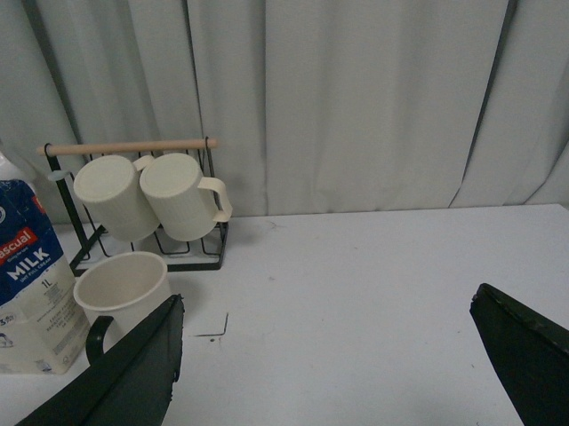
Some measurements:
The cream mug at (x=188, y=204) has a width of 8.8 cm.
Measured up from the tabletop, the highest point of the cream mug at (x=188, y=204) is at 16.9 cm.
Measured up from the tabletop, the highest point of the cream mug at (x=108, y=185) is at 17.1 cm.
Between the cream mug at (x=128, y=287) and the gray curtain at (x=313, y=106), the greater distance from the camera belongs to the gray curtain.
